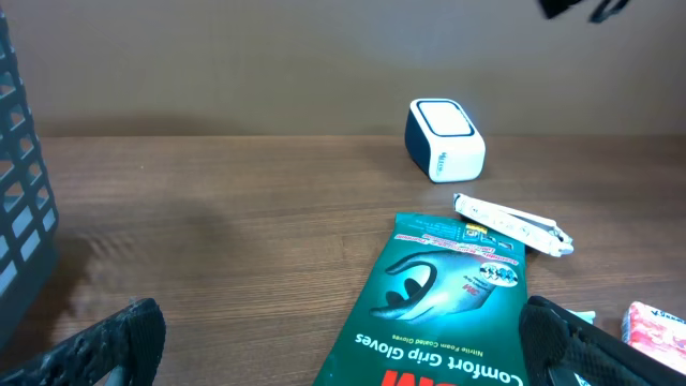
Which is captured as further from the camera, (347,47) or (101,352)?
(347,47)

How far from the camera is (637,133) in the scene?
0.745 m

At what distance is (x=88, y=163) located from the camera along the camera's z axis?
473 mm

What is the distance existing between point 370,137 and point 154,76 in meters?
0.355

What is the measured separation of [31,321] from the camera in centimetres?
26.7

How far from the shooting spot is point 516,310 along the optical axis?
26.9 centimetres

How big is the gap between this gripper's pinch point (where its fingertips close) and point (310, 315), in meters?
0.208

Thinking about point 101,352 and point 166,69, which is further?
point 166,69

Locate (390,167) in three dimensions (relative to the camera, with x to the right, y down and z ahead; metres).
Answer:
(0.069, -0.040, 0.531)

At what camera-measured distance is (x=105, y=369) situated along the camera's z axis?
2.80 inches

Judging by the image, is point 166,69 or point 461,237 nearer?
point 461,237

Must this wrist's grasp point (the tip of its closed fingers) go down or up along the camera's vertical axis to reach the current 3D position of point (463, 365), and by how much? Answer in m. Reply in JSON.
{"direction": "down", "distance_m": 0.082}

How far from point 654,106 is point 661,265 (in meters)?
0.509

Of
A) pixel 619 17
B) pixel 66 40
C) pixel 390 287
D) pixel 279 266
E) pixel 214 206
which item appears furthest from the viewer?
pixel 619 17

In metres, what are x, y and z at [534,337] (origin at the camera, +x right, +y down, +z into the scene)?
(0.047, 0.036, 0.086)

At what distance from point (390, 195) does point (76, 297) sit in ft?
1.129

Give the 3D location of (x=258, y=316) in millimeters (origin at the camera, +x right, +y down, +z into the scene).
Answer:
(-71, 101, 286)

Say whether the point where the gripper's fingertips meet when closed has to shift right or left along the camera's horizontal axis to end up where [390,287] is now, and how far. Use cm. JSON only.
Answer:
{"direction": "right", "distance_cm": 4.0}

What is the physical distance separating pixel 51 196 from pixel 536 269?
18.31 inches

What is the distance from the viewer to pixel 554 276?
354 millimetres

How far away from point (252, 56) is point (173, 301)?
0.382 m

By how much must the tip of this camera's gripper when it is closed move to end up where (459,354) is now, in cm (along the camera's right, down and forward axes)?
(8.0, 7.8, 14.5)

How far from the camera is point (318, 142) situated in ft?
1.925

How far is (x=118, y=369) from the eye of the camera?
7.8 cm

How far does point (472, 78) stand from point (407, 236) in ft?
1.272

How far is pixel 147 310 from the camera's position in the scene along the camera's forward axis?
0.281 feet

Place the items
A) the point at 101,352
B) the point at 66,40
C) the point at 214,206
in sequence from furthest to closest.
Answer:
the point at 66,40, the point at 214,206, the point at 101,352
